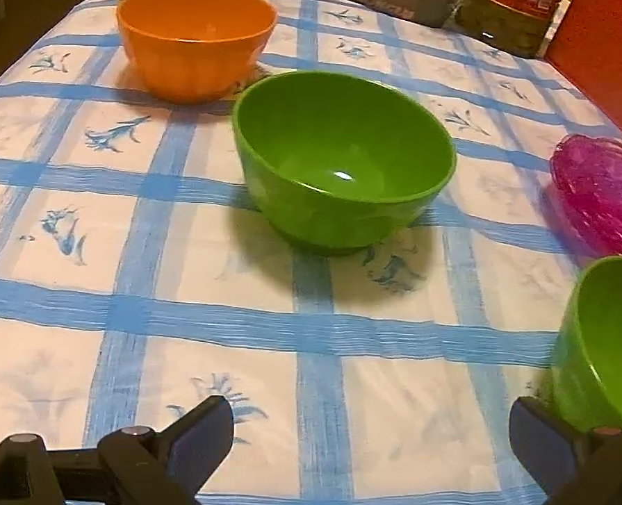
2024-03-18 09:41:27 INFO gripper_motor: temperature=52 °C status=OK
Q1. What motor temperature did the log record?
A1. 52 °C

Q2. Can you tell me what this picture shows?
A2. A gripper is reaching over a table covered with a blue and white checked cloth, with several colourful bowls and dishes on it.

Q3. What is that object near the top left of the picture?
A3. An orange bowl

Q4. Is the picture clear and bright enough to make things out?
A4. Yes, it is brightly lit and reasonably clear, though a little soft and grainy.

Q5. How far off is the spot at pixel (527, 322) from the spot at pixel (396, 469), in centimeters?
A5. 15.5

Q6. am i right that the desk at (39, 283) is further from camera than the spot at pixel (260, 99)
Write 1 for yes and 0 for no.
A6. 0

